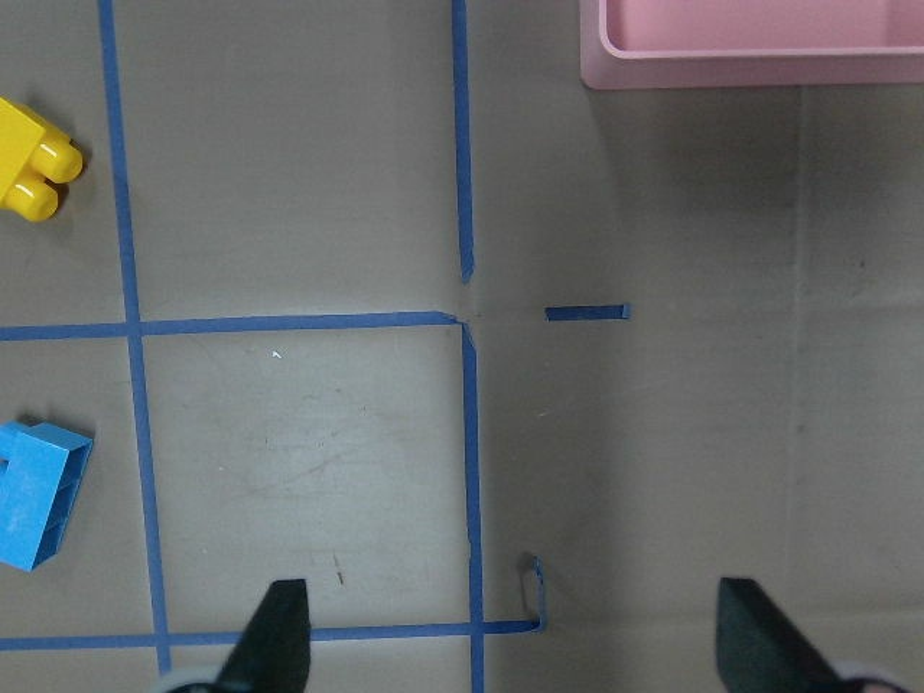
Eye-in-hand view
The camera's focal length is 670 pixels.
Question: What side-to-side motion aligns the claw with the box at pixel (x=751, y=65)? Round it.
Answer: 15 cm right

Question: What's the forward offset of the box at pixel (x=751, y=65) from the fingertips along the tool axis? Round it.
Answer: about 25 cm

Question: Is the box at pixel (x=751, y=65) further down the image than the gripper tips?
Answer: no

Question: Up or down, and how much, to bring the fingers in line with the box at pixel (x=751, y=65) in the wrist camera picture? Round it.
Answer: 20 cm up

